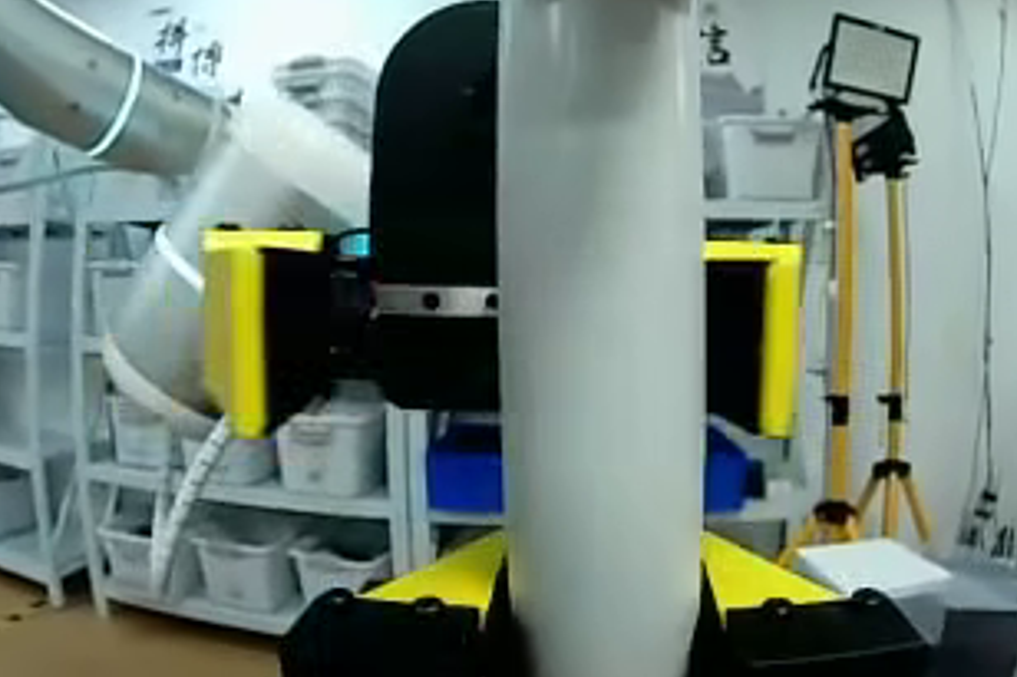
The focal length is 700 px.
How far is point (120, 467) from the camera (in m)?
1.791
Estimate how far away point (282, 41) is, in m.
2.400
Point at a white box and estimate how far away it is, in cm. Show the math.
Pixel: (774, 156)
Endpoints: (771, 117), (771, 199)
Span in pixels = 199 - 117 = 82 px
True span ≈ 23.2 cm
Distance = focal length · true span / span in pixels = 700 · 23.2 / 82 = 198.0 cm
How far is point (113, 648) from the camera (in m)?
1.522
